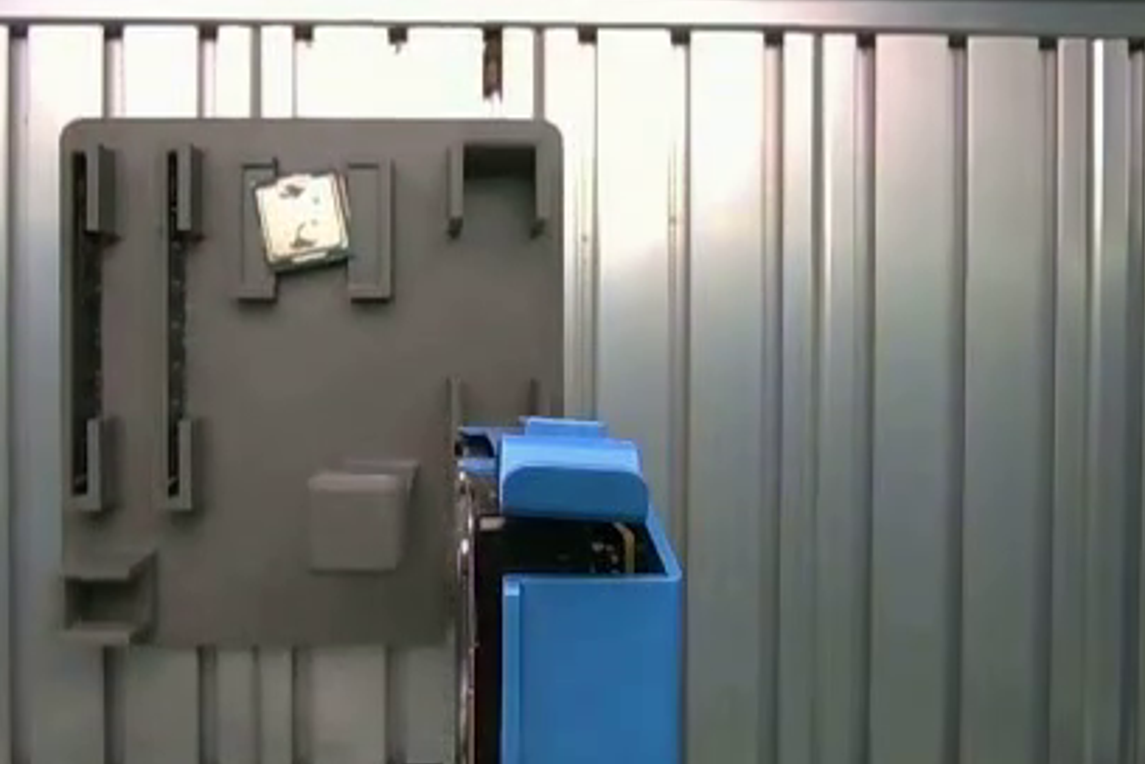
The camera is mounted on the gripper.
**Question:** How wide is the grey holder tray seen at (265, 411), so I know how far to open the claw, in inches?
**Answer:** Close to 7.8 in.

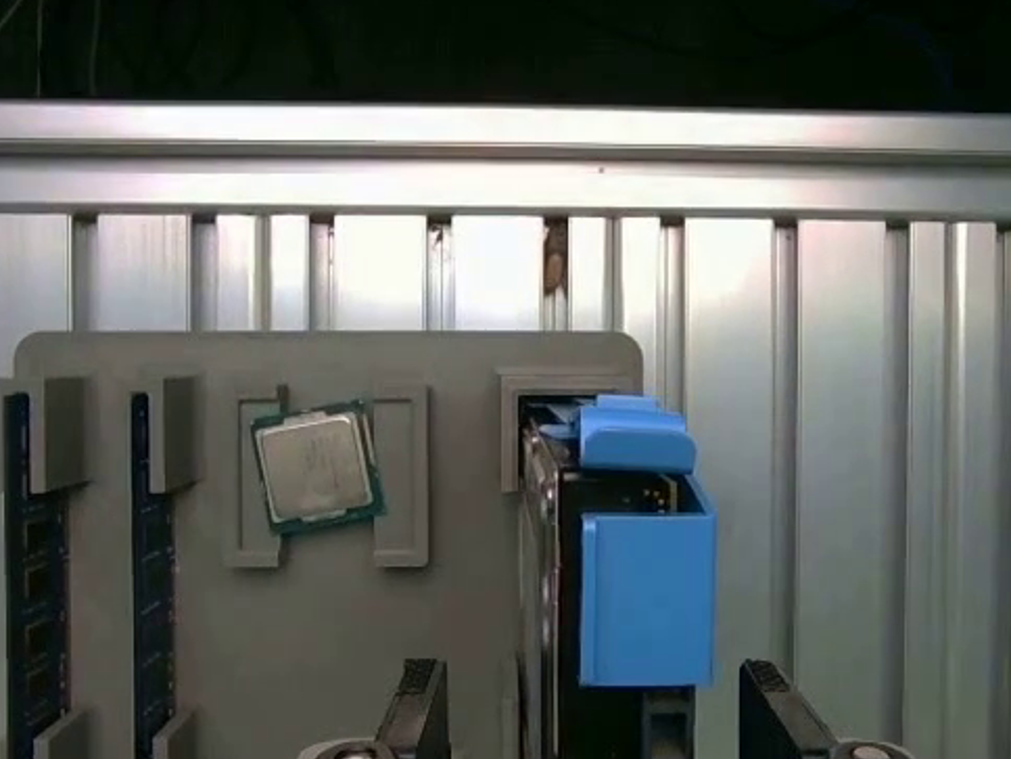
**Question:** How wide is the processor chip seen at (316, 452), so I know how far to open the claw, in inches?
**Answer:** Close to 1.4 in.

